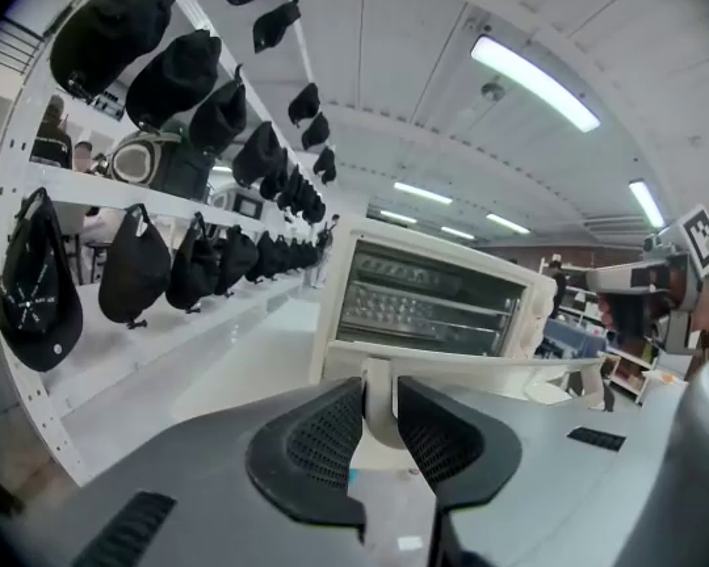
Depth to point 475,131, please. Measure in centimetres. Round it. About 195 cm.
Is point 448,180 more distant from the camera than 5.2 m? No.
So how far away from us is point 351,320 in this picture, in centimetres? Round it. About 30 cm.
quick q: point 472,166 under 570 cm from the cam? Yes.
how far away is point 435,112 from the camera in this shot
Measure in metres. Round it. About 1.88 m.
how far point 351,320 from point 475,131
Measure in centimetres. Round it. About 309 cm.
